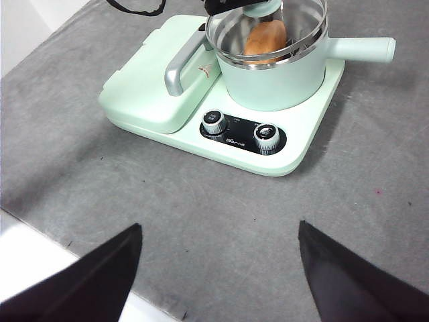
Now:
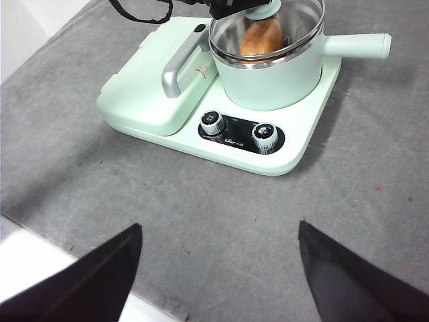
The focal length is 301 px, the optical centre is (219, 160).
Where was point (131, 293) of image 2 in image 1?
[130, 291]
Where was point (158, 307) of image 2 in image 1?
[155, 305]
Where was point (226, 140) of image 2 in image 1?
[227, 140]
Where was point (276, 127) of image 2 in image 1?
[278, 128]
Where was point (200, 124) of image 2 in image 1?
[202, 123]
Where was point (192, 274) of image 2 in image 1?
[190, 272]
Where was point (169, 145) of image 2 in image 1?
[170, 143]
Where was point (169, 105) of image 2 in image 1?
[172, 103]
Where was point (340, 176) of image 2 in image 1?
[341, 179]
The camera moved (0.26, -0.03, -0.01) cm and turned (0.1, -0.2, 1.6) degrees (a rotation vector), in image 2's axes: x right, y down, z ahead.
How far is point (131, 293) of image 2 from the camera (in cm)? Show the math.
In image 1: (130, 291)
Lens distortion: small
With the camera's turn undone = (130, 291) rotated by (-0.1, 0.2, -1.6) degrees = (135, 294)
Shift in x = 135 − 131 = 4 px, too small to triangulate
Estimated depth ≈ 40.0 cm
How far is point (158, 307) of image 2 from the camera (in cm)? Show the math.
In image 1: (155, 305)
Lens distortion: small
With the camera's turn undone = (155, 305) rotated by (-0.1, 0.2, -1.6) degrees = (160, 307)
Shift in x = 160 − 158 = 2 px, too small to triangulate
Estimated depth ≈ 38.1 cm
